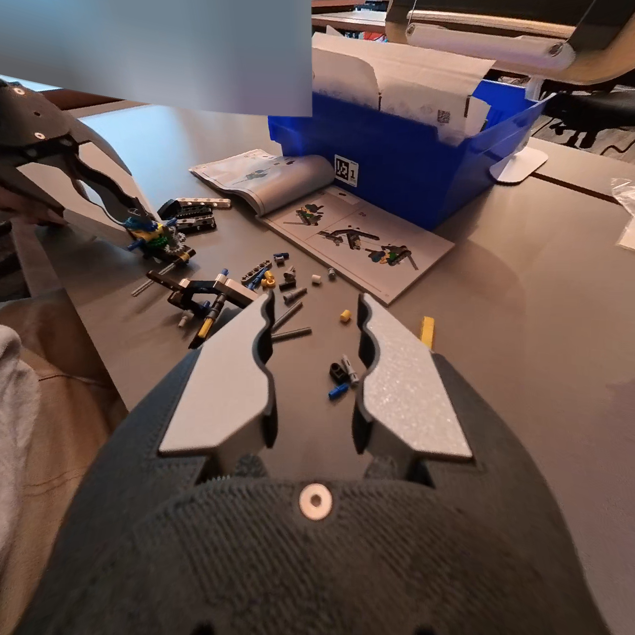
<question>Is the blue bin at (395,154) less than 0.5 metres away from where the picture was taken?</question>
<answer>Yes</answer>
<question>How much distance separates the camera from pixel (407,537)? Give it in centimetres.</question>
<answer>Roughly 4.5 centimetres from the viewpoint.</answer>
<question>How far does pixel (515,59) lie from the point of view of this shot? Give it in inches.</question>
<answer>I'd say 11.8 inches.</answer>
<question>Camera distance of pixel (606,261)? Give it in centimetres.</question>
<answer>It's about 28.4 centimetres away.</answer>
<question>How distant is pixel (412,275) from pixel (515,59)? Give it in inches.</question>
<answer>Somewhere around 11.1 inches.</answer>
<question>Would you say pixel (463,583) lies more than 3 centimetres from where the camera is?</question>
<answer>Yes</answer>
